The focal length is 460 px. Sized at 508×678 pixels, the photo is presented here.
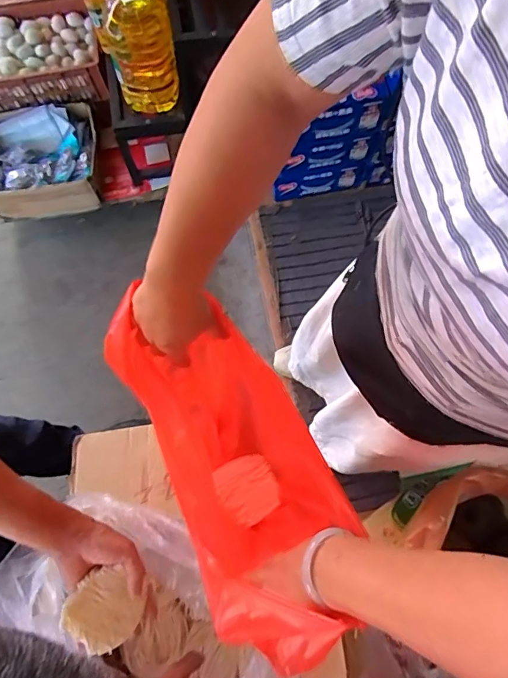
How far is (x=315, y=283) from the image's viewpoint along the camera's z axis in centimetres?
137.6

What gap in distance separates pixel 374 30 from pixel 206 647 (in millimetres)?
830

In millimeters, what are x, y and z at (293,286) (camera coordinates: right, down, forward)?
(120, -162, 1369)

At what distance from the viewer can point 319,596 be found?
37.5 centimetres

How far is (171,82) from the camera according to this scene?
1.15m

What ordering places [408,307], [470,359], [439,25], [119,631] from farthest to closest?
[119,631], [408,307], [470,359], [439,25]

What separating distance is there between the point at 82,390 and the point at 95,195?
59.0cm

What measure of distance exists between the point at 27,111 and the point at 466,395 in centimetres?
152.4

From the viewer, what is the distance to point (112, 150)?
4.864 feet

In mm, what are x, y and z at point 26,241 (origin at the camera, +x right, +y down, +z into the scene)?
(-719, -315, 1465)

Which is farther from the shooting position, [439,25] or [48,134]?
[48,134]

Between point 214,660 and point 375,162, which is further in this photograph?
point 375,162

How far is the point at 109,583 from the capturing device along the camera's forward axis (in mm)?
628

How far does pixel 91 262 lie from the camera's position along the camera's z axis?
1487 mm

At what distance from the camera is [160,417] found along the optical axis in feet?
1.67

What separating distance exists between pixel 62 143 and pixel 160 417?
4.033 feet

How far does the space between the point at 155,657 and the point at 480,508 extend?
0.68 meters

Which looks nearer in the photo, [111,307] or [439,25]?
[439,25]

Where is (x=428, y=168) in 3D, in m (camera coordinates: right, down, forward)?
(0.097, -0.095, 0.247)

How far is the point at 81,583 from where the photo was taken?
62.2 cm

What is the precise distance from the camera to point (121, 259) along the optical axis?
1473mm

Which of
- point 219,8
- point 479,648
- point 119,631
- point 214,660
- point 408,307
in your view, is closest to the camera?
point 479,648

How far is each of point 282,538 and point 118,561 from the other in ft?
0.72
